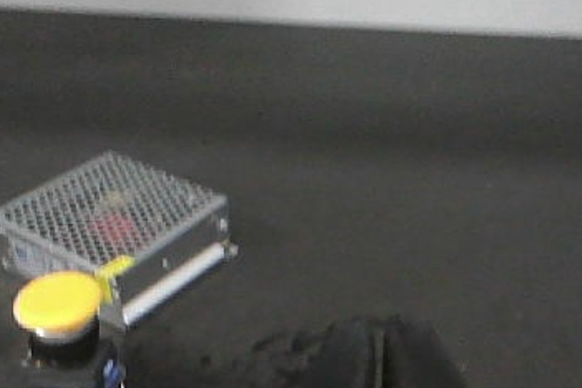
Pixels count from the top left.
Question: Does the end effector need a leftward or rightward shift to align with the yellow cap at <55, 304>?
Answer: left

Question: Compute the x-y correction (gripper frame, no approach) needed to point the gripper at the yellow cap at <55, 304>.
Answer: 5.7 in to the left, 4.8 in down

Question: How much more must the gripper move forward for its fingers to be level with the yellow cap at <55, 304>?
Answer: 9.1 in

